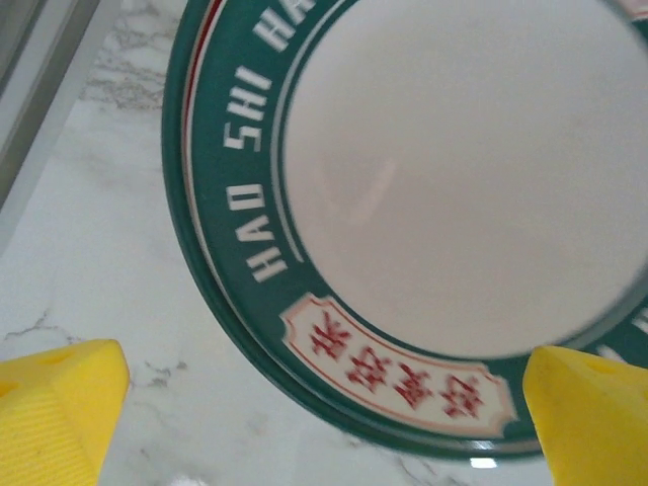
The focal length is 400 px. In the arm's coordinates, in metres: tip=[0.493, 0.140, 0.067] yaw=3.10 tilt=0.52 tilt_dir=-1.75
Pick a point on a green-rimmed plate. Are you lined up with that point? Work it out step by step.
Green-rimmed plate: at (456, 182)
Spot straight below the gripper: (320, 337)
Offset right in the picture ≈ 0.046 m
Offset up in the picture ≈ 0.050 m
Picture right, in the arm's axes = (cos(yaw), sin(yaw)) = (cos(3.10), sin(3.10)) = (-0.999, 0.042)
Picture up, in the arm's axes = (-sin(yaw), cos(yaw)) = (-0.042, -0.999)
Move = offset right × picture right + offset up × picture up = 0.046 × (-0.999, 0.042) + 0.050 × (-0.042, -0.999) = (-0.048, -0.048) m
Target = tip + move = (0.493, 0.140) + (-0.048, -0.048) = (0.445, 0.092) m
Length of the move = √((-0.048)² + (-0.048)²) = 0.068 m
Lined up (within 0.02 m)? 0.068 ≥ 0.02, so no
